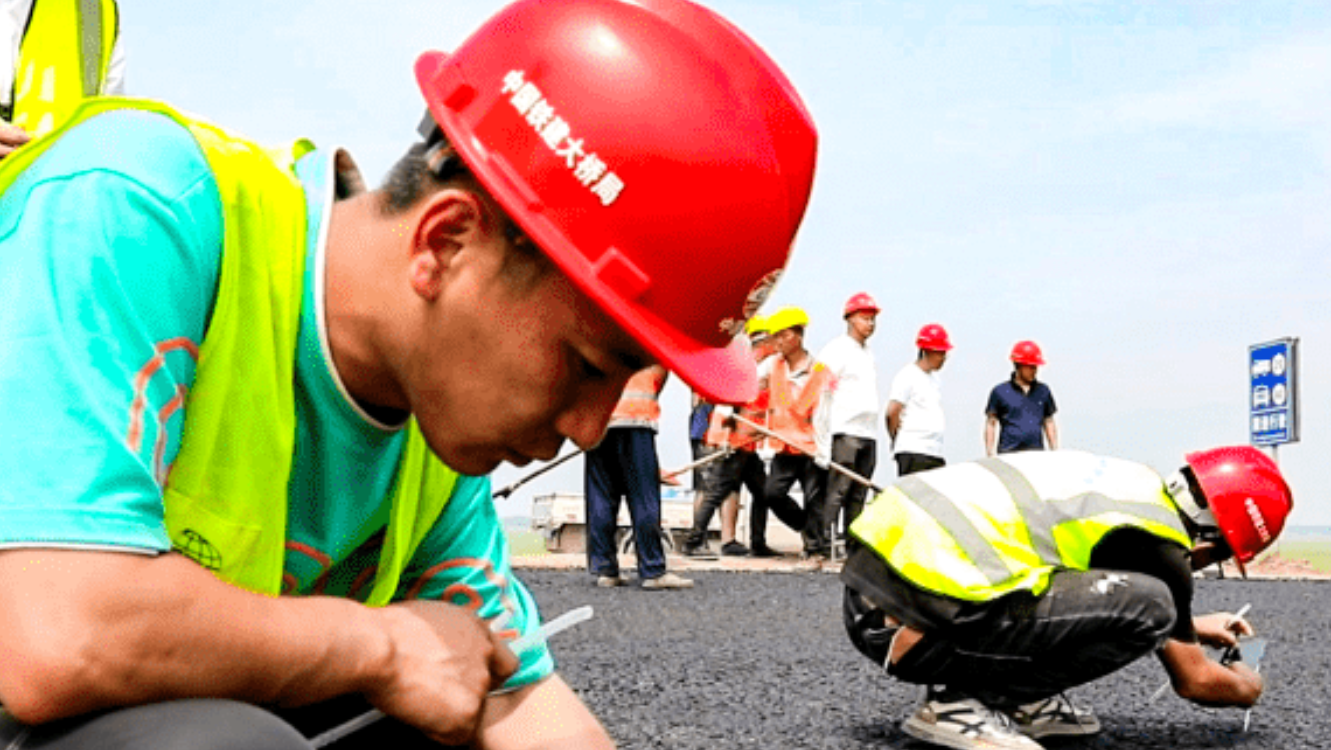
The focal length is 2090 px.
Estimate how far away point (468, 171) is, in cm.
134.8
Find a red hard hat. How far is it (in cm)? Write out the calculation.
Position in the image: (636, 157)
Edges: (510, 5), (753, 393)
Apparent size = sqrt((753 - 510)^2 + (393 - 5)^2) = 458 px
True size ≈ 28.8 cm
Distance from the camera = focal length * true size / apparent size = 2090 * 28.8 / 458 = 131.4 cm
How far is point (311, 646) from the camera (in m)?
1.32
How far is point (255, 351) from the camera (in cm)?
136.0
